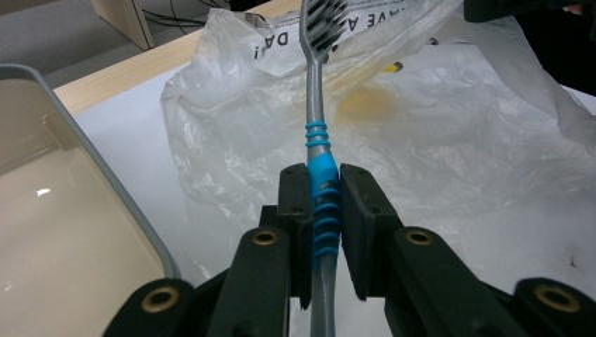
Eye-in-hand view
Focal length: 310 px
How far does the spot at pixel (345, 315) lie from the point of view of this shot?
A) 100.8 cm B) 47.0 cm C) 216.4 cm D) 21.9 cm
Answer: D
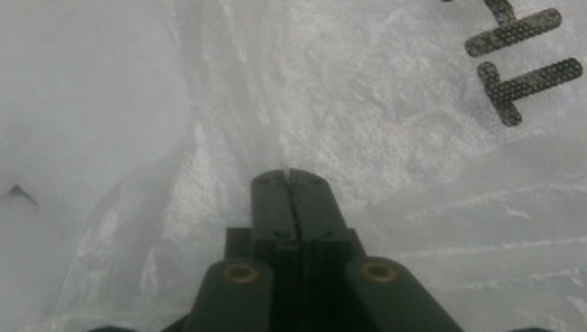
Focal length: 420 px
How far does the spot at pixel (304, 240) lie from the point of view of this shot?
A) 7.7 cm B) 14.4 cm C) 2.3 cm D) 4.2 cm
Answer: A
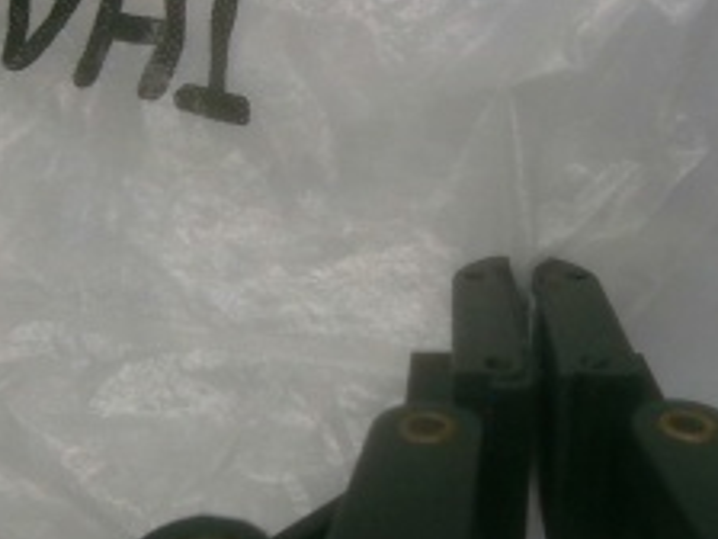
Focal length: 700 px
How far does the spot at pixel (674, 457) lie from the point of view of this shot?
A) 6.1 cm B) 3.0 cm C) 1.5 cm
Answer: A
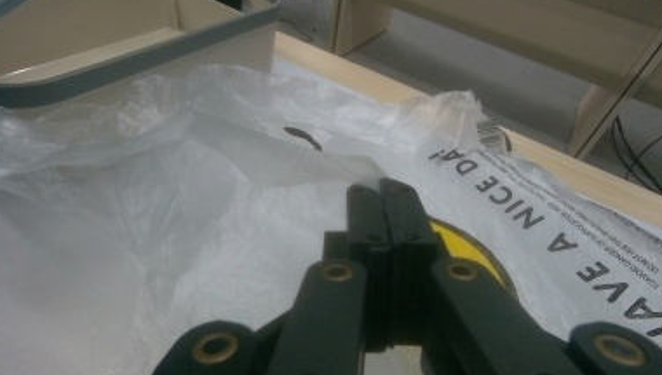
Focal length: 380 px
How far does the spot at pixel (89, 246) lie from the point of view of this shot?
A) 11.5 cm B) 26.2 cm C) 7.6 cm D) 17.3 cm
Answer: B
